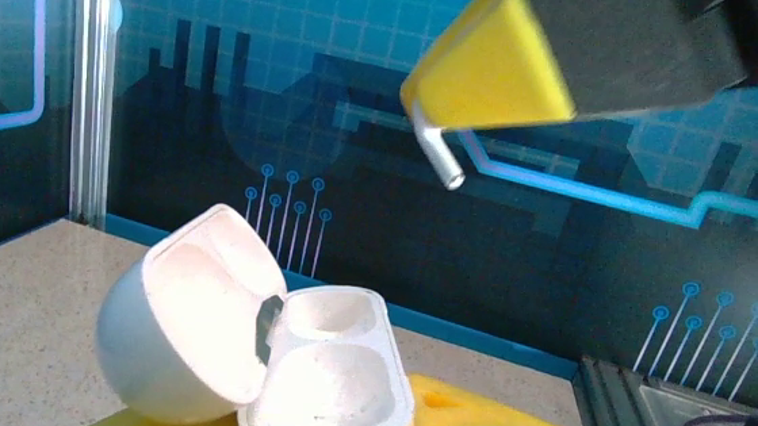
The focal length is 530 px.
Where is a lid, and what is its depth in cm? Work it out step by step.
Pixel: (209, 279)
Edges: (176, 232), (265, 367)
Apparent size = sqrt((265 - 176)^2 + (367 - 232)^2) = 162 px
Real size: about 2.3 cm
Depth = focal length * real size / apparent size = 530 * 2.3 / 162 = 7.5 cm
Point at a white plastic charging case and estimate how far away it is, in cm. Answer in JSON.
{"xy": [326, 411], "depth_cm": 6.2}
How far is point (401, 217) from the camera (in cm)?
68.0
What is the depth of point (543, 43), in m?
0.122
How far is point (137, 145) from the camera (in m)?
0.764
